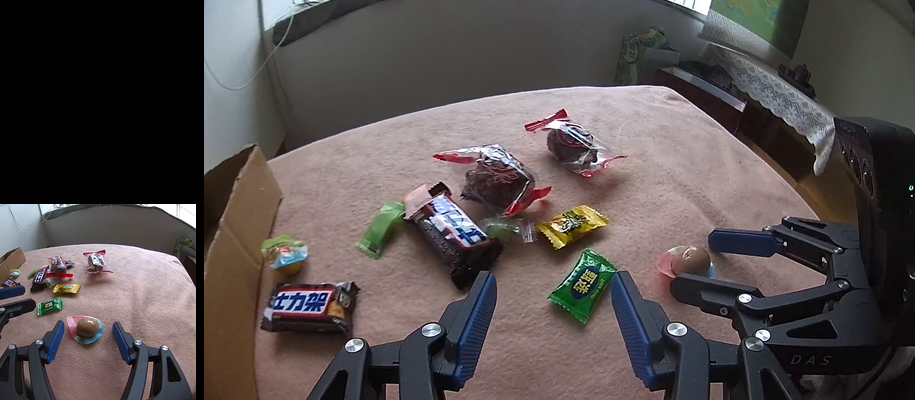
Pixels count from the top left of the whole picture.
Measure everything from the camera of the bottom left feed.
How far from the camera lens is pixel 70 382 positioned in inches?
3.36

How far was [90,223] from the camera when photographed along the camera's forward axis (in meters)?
0.539

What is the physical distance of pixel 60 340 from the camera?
3.80 inches

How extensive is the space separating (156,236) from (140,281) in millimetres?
665

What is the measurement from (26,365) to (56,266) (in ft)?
0.594

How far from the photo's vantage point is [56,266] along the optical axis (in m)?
0.170

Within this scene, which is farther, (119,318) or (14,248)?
(14,248)

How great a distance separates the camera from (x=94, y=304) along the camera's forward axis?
152 millimetres

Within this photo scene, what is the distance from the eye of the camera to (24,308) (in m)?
0.099

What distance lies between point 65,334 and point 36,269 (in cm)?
21.4

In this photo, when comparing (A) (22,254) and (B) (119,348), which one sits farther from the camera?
(A) (22,254)

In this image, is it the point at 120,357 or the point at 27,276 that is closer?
the point at 120,357

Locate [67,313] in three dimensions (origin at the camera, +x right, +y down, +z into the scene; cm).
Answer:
(-4.6, 1.8, 14.4)

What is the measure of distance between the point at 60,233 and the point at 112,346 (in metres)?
0.854

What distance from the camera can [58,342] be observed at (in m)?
0.090

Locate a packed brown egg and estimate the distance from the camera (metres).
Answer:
(87, 329), 0.113 metres

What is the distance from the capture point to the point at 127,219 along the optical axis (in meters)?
0.473

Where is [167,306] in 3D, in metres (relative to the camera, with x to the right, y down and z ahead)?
(0.122, 0.009, 0.141)
